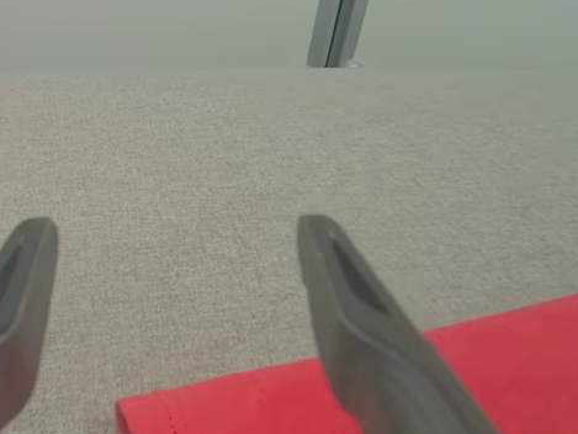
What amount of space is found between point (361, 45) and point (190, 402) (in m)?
0.693

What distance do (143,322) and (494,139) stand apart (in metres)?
0.257

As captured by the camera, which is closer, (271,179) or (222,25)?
(271,179)

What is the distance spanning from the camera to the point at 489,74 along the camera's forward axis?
1.637ft

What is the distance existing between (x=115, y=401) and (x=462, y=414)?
16.1cm

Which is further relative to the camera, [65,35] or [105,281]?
[65,35]

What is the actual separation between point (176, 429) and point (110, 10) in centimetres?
56.4

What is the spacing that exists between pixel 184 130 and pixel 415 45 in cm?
56.7

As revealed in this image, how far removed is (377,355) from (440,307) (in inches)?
7.68

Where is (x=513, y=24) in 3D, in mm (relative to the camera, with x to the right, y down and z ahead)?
(300, -261, 860)

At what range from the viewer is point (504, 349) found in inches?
9.49

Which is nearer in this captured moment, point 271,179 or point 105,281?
point 105,281

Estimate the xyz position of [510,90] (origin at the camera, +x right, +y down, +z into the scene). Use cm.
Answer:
(16.1, -9.3, 47.4)

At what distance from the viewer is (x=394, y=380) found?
0.251 feet

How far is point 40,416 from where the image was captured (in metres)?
0.197

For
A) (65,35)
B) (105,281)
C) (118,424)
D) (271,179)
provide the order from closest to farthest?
(118,424) → (105,281) → (271,179) → (65,35)

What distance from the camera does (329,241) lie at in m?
0.099

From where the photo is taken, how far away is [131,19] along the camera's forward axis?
65.9 cm

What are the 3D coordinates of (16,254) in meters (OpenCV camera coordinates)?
(-0.042, 0.006, 0.090)

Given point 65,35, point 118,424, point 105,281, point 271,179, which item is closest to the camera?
point 118,424

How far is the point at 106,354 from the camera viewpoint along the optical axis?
0.219 metres

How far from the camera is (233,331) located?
238 mm

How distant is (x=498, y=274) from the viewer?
11.44 inches
